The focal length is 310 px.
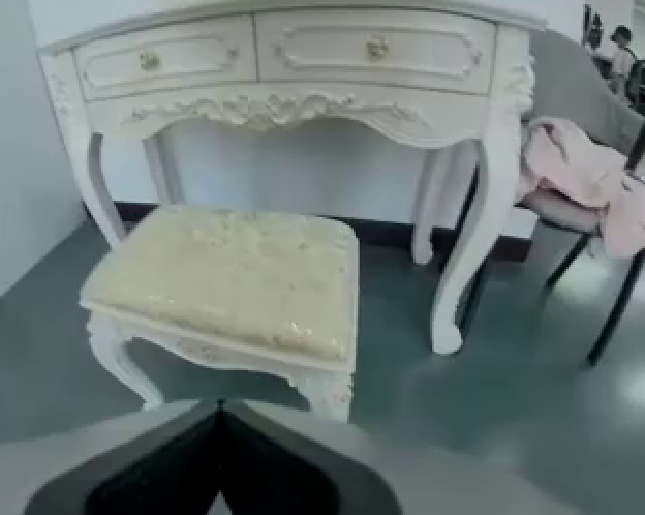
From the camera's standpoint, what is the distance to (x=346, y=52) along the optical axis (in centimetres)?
47.4

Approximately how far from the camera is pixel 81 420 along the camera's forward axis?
563 millimetres

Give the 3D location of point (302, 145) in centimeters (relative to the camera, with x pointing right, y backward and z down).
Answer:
(-5.3, -101.8, -37.1)

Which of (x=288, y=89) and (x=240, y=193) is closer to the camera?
(x=288, y=89)

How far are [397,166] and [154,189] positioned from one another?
929mm

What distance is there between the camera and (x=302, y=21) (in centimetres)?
44.8

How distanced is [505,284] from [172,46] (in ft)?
4.071

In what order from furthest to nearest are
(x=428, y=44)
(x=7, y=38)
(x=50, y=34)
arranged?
1. (x=50, y=34)
2. (x=7, y=38)
3. (x=428, y=44)

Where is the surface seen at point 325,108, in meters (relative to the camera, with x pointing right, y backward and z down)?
(0.016, -0.534, -0.262)

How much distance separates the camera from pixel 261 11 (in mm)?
437

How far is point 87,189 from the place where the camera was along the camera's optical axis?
0.618 meters

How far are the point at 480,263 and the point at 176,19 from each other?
2.627 feet

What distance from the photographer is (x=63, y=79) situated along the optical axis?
46.0cm

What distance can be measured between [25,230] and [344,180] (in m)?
1.229

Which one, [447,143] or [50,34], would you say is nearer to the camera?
[447,143]

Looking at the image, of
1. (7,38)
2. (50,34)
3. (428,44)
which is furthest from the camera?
(50,34)

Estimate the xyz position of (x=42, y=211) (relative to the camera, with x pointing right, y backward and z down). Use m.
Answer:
(-1.092, -0.897, -0.182)

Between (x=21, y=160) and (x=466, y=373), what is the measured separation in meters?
1.613

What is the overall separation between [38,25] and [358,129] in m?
1.200

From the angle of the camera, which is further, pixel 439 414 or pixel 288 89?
pixel 439 414

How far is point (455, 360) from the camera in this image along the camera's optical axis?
0.879 meters

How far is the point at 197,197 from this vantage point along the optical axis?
45.18 inches

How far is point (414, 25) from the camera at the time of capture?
17.17 inches
